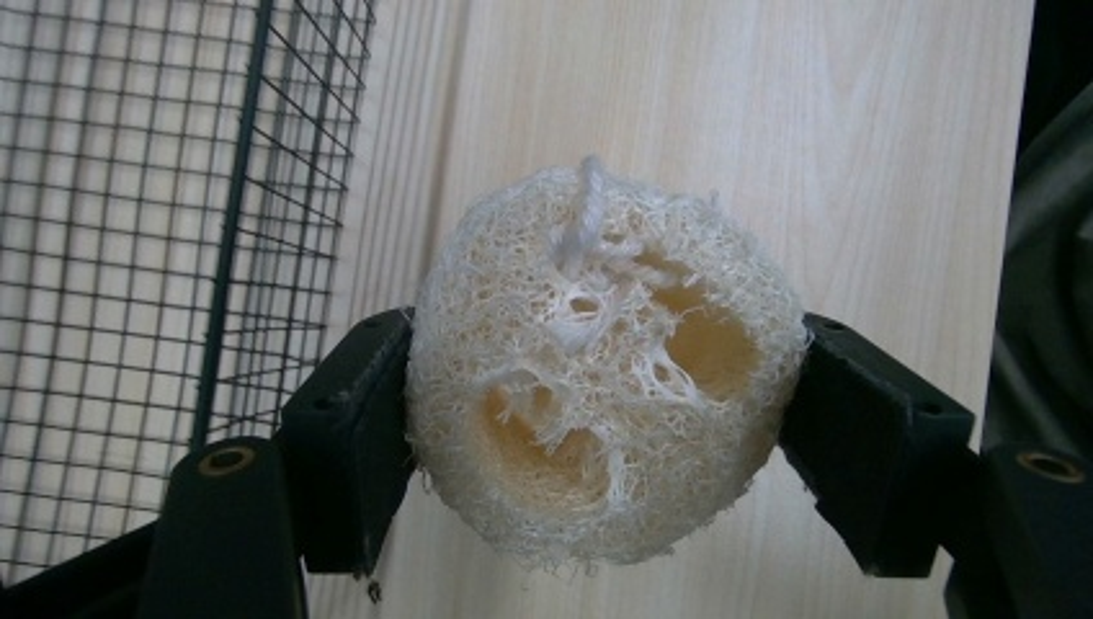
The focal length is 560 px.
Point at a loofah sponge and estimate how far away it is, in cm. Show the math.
Position in the image: (612, 339)
Opposite edges: (524, 559), (663, 195)
Span in pixels = sqrt((663 - 524)^2 + (559 - 195)^2) = 390 px
Real span ≈ 5.6 cm
Depth = focal length * real span / span in pixels = 560 * 5.6 / 390 = 8.0 cm
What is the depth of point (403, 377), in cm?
8.5
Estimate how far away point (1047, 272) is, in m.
0.29
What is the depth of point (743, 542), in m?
0.21
